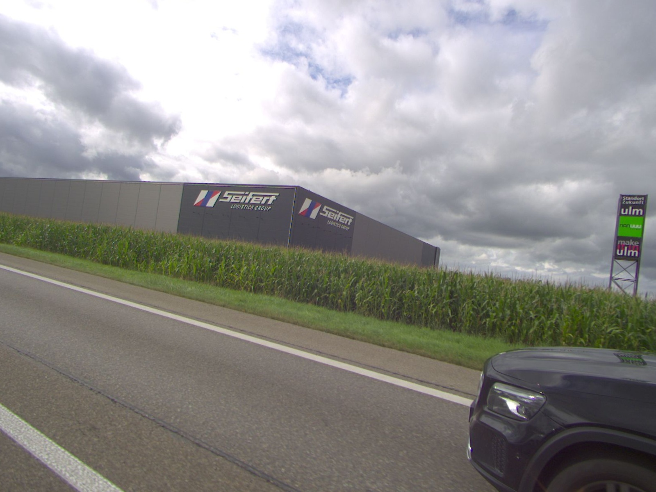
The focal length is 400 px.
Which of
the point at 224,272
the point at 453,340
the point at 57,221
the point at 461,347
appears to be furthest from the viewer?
the point at 57,221

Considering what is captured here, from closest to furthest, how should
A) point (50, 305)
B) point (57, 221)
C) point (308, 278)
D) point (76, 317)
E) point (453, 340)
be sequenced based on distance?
point (76, 317), point (50, 305), point (453, 340), point (308, 278), point (57, 221)

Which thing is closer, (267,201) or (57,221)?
(57,221)

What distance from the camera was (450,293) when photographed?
1224cm

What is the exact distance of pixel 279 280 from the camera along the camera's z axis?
15049mm

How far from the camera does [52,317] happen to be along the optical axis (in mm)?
6528

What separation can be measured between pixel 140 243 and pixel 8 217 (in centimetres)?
1711

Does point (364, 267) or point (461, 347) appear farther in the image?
point (364, 267)

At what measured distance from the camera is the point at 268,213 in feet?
247

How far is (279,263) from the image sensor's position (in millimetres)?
16327

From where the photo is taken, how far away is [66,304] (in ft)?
25.5

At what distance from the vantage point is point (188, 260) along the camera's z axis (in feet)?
60.5

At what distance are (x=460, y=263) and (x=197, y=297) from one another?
835cm

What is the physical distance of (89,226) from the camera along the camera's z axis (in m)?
26.4

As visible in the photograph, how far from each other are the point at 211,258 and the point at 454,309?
10.6 metres

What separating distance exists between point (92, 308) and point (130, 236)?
14805mm

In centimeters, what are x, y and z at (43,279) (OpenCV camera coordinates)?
(-762, 85, 1088)

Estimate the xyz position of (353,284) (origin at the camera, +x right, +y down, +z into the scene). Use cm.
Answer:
(91, 132, 1444)

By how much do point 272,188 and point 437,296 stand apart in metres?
66.3

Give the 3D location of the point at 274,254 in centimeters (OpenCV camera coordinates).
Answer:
(-224, 37, 1709)

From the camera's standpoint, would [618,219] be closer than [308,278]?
No

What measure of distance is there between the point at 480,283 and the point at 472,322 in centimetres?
165

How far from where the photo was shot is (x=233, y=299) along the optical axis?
11.4 meters
